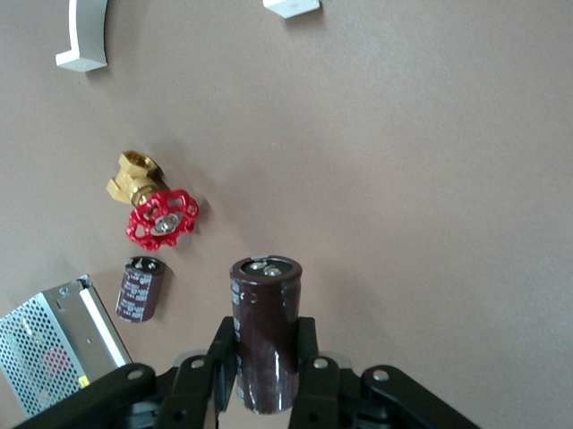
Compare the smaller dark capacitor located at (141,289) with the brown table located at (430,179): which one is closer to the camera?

The brown table

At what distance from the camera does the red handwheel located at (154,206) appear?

Roughly 22.6 centimetres

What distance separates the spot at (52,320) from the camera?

Roughly 28.9 centimetres

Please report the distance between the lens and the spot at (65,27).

Roughly 28.0 centimetres

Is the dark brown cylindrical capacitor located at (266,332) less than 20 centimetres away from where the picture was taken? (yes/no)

Yes

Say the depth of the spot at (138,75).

Roughly 26.3 centimetres

